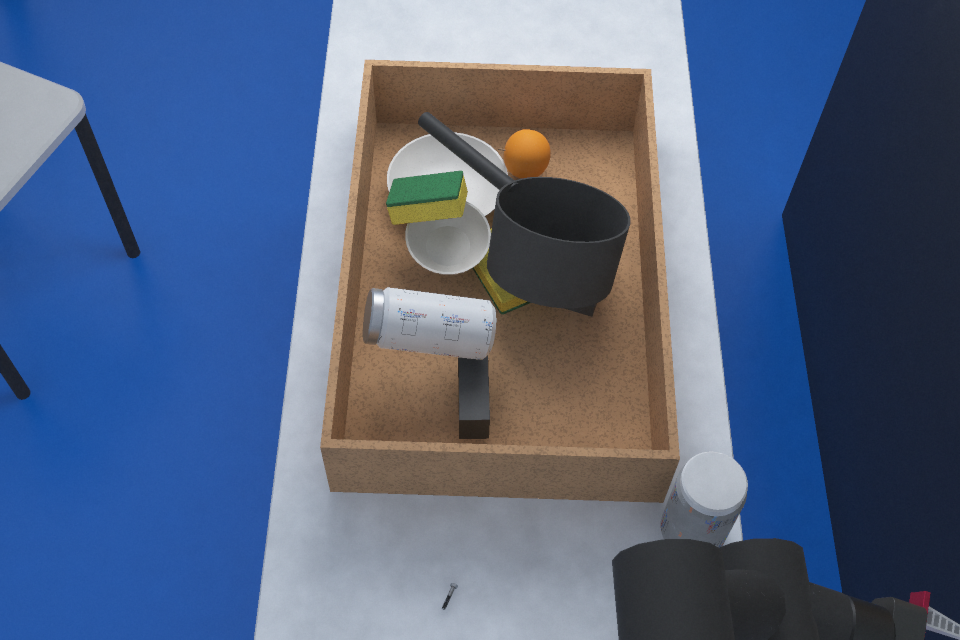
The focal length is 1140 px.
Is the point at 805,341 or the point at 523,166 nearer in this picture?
the point at 523,166

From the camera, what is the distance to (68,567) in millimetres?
2053

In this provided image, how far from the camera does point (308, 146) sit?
260.0 cm

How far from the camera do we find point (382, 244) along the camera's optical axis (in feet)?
5.11

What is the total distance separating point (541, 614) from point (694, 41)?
1887 mm

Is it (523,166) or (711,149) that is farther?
(711,149)

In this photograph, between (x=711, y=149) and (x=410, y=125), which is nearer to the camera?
(x=410, y=125)

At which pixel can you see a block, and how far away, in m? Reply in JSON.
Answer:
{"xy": [473, 398], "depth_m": 1.374}

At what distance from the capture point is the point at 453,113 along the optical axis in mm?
1656

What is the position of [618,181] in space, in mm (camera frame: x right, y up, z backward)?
(198, 198, -1626)

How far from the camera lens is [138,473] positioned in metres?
2.15

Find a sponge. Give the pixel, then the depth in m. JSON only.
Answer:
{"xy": [427, 197], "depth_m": 1.448}

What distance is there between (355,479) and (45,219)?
145.4 centimetres

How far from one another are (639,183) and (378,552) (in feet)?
2.07

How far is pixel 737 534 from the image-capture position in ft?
4.41

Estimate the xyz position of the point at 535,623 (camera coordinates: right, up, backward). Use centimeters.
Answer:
(6.3, -34.2, -128.1)

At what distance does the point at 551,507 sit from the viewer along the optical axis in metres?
1.36

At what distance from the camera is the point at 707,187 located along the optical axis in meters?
2.56

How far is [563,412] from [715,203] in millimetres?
1244
